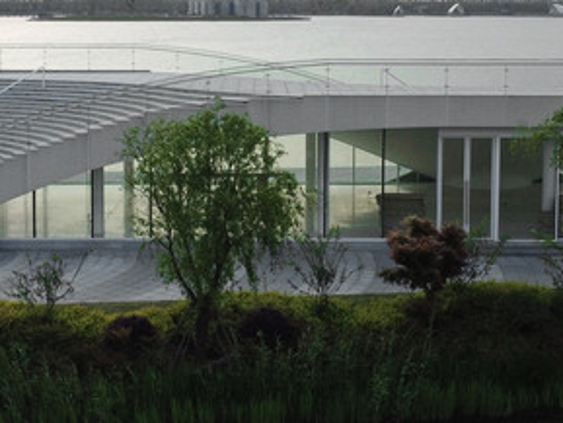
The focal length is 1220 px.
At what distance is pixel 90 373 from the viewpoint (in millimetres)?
19097

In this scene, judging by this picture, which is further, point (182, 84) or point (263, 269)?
point (182, 84)

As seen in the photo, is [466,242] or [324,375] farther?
[466,242]

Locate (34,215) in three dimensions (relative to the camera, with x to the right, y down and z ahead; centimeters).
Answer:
(-599, 10, 2926)

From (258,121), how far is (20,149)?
5.87 m

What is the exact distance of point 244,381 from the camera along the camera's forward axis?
19051mm

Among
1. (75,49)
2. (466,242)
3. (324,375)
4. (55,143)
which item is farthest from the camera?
(75,49)

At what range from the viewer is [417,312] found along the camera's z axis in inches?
851

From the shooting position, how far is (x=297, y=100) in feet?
95.7

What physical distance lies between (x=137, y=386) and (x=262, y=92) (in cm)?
1236

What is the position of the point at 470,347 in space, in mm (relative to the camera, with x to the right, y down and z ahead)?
(3109, 2252, 20515)

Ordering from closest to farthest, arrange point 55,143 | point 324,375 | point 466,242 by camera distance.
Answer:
point 324,375 → point 466,242 → point 55,143

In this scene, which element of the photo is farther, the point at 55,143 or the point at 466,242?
the point at 55,143

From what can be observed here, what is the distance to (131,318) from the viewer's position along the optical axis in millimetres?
20404

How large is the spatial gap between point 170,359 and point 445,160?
12275 mm

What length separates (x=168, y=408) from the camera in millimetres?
18600

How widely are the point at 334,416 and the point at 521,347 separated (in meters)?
3.64

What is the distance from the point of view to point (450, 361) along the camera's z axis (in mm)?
20051

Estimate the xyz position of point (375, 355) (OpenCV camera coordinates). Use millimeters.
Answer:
(1507, 2339, 20041)

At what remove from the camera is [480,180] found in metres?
29.8

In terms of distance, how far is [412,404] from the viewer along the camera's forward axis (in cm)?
1927

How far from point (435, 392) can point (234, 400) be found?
10.3 ft

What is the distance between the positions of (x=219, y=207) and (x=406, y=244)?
3497mm
